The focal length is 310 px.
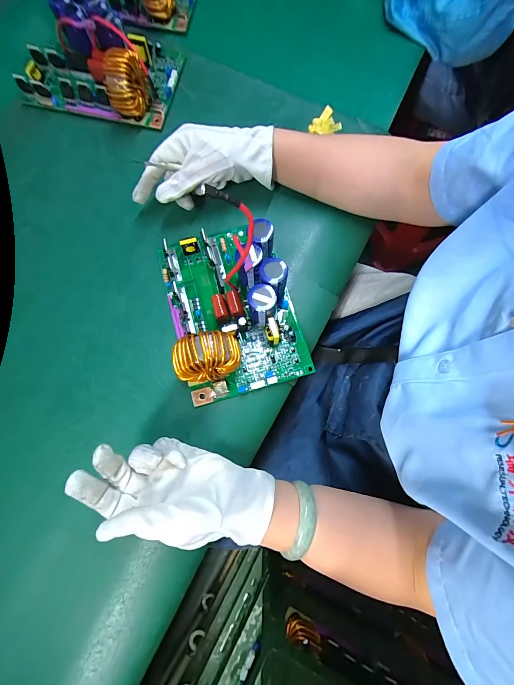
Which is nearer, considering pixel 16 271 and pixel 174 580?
pixel 174 580

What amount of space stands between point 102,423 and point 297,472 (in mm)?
283

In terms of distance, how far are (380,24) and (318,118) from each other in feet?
1.377

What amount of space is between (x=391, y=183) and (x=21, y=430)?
494 millimetres

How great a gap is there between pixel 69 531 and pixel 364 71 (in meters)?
0.707

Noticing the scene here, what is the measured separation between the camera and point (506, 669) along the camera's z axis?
19.8cm

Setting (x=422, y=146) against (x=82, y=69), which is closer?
(x=422, y=146)

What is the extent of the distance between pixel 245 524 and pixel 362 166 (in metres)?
0.395

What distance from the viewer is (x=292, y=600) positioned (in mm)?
405

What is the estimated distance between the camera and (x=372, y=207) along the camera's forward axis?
0.374 metres

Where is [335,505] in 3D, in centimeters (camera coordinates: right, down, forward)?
(7.9, 16.3, 30.5)

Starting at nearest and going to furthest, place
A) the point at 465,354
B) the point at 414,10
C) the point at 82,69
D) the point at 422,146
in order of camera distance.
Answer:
1. the point at 465,354
2. the point at 422,146
3. the point at 82,69
4. the point at 414,10

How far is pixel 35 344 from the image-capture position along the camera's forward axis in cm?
35.2

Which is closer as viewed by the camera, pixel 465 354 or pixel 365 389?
pixel 465 354

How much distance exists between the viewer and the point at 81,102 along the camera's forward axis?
1.344 feet

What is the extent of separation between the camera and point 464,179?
0.294 metres

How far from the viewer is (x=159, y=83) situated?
1.383ft

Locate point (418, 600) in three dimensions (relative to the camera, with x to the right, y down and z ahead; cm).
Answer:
(14.9, 23.7, 27.8)

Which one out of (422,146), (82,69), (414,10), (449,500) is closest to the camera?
(449,500)

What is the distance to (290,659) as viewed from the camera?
283mm

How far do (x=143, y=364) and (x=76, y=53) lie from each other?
43.5 centimetres

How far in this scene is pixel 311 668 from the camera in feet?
0.942

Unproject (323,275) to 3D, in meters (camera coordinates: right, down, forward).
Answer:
(0.083, -0.083, 0.374)
